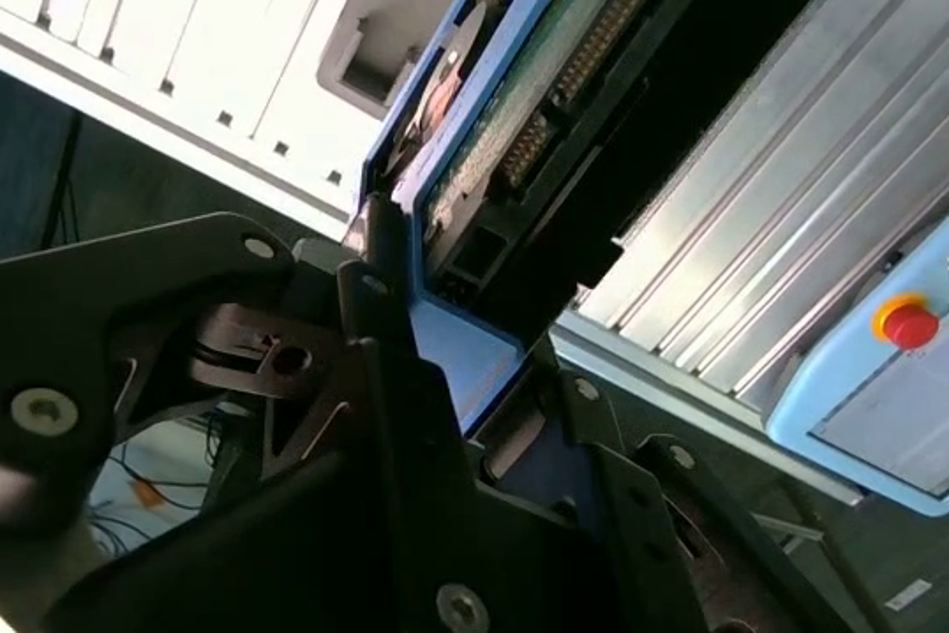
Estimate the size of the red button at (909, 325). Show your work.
Real span ≈ 2.9 cm
Edge pixels: (894, 310), (927, 343)
Span in the image = √((927 - 894)² + (343 - 310)²) = 47 px
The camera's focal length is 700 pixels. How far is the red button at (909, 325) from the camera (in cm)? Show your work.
Distance = focal length · real span / span in the image = 700 · 2.9 / 47 = 43.2 cm
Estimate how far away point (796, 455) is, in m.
0.584
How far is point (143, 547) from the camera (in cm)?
6.7
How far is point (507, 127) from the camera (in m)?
0.132
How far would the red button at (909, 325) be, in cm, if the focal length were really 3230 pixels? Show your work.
Distance = focal length · real span / span in the image = 3230 · 2.9 / 47 = 199.3 cm
